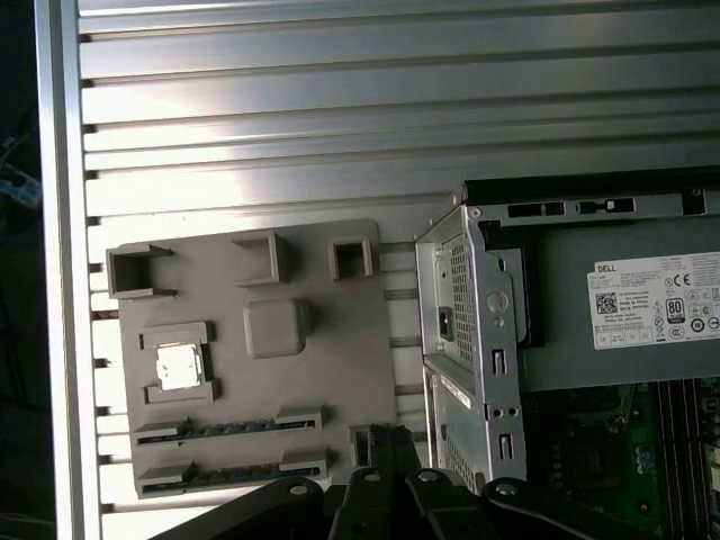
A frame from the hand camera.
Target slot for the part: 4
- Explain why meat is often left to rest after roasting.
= Resting helps the meat keep its juices when it is cut.
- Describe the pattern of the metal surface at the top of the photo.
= It has long parallel grooves running across it.
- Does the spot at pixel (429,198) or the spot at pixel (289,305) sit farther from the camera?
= spot at pixel (429,198)
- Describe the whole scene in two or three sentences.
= A silvery grooved metal work surface holds a grey moulded holder on the left and an open computer case on the right. The holder has a small square metallic chip and two long narrow sticks in its slots. Dark gripper parts reach in from the bottom, and the area beyond the left edge of the surface is dark.
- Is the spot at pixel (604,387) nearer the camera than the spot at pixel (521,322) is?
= No
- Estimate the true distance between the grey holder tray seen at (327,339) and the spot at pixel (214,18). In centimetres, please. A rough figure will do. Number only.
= 29
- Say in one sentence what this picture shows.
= A grey holder with computer parts in it sits beside an open Dell computer case on a ridged metal surface, with a dark gripper at the bottom edge.
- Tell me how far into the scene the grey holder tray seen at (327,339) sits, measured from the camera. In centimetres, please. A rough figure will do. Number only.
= 37
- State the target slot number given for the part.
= Slot 4
